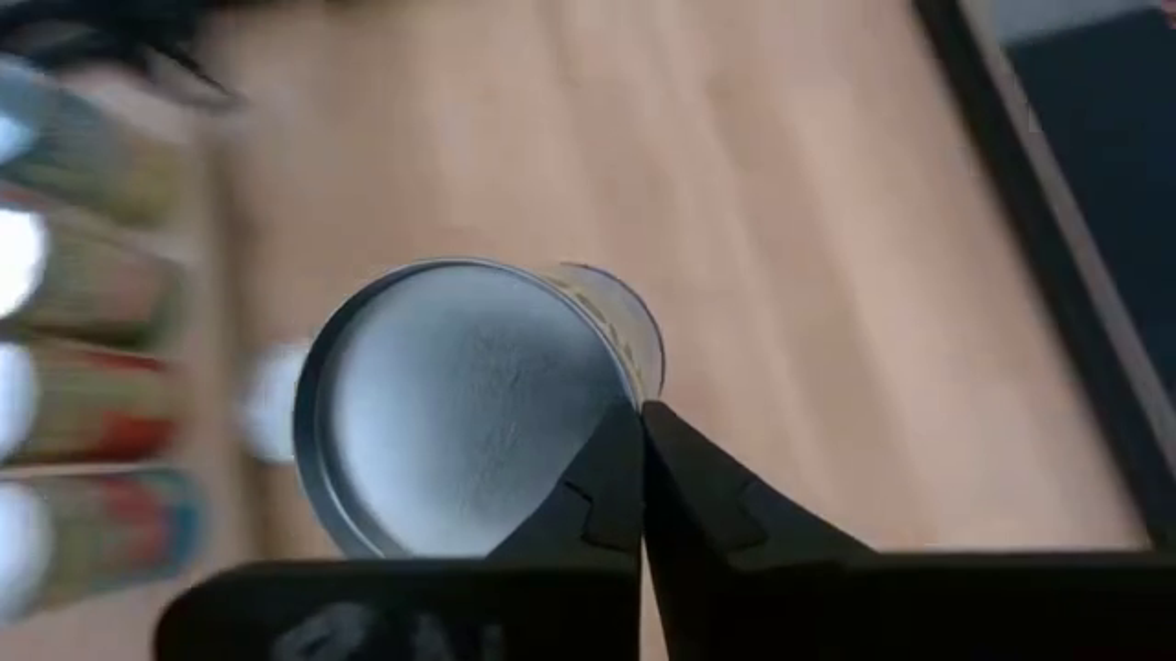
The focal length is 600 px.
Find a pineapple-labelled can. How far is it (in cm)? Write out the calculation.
Location: (100, 531)
Edge pixels: (93, 475), (103, 592)
Span in pixels = √((103 - 93)² + (592 - 475)²) = 117 px
Real span ≈ 6.2 cm
Distance from the camera = focal length · real span / span in pixels = 600 · 6.2 / 117 = 31.8 cm
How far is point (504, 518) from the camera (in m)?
0.109
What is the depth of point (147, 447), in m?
0.354
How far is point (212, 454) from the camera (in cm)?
37.3
